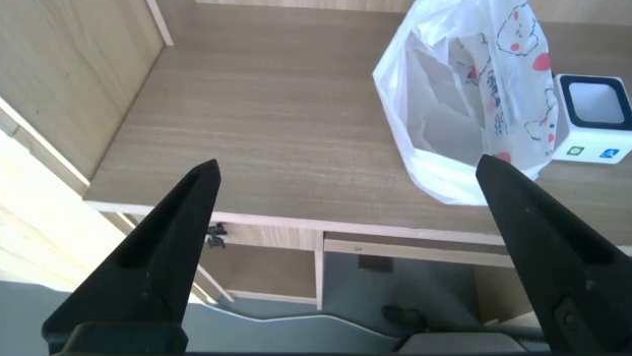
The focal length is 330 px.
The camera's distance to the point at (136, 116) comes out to 498 mm.
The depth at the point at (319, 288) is 784 mm.
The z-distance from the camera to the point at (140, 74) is 533 mm.
